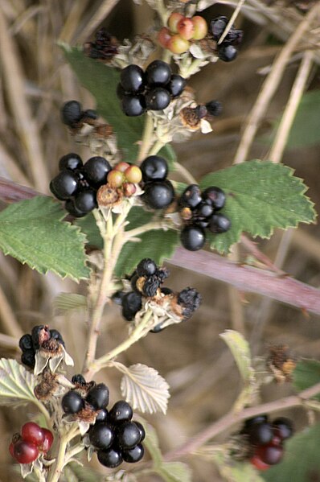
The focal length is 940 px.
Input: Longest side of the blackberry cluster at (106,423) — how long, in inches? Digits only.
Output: 0.6
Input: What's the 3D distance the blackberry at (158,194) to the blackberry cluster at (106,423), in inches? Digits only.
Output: 1.5
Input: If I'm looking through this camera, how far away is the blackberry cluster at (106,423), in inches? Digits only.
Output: 5.7
